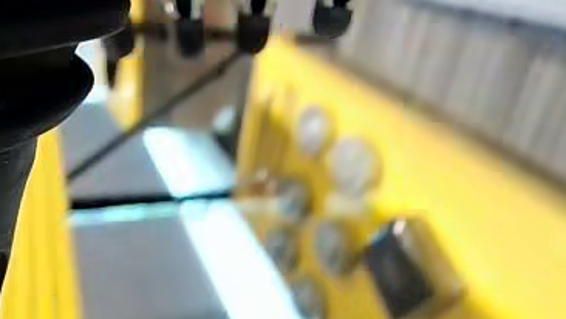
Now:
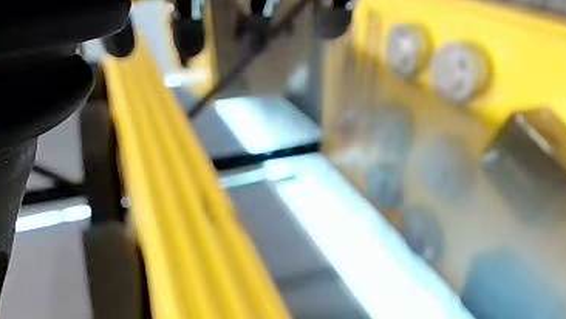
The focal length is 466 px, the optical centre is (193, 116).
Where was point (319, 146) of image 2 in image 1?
[231, 196]
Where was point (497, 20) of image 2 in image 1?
[392, 126]
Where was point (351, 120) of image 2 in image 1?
[262, 179]
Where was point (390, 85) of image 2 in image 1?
[297, 159]
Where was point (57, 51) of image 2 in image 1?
on the gripper
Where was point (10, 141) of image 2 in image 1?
on the gripper
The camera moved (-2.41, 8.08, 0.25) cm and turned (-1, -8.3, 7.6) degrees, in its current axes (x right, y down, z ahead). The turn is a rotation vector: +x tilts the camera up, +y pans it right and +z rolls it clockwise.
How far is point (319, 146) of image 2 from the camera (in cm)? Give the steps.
Same point in image 1: (231, 196)
Lens distortion: small
Corrected for the turn = (231, 196) rotated by (1, 8.3, -7.6) degrees = (310, 179)
Shift in y = 179 − 146 = 33 px
Pixels from centre = 179 − 116 = 63 px
Depth = (focal length × move down − pixels from centre × move ahead) / shift = (466 × 8.08 − 63 × 0.25) / 33 = (3765.28 − 15.75) / 33 = 3749.53 / 33 = 113.6 cm
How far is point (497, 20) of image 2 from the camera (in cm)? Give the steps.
Same point in image 1: (392, 126)
Lens distortion: small
Corrected for the turn = (392, 126) rotated by (1, 8.3, -7.6) degrees = (477, 85)
Shift in y = 85 − 20 = 65 px
Pixels from centre = 85 − 116 = -31 px
Depth = (focal length × move down − pixels from centre × move ahead) / shift = (466 × 8.08 − (-31) × 0.25) / 65 = (3765.28 − (-7.75)) / 65 = 3773.03 / 65 = 58.0 cm
